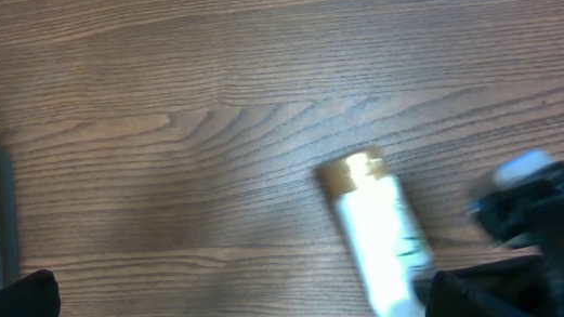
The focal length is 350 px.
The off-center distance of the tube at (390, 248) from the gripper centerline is 11.9 cm right.
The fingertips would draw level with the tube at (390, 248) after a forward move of 14.5 cm.
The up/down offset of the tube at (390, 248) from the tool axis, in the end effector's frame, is 10.3 cm down.
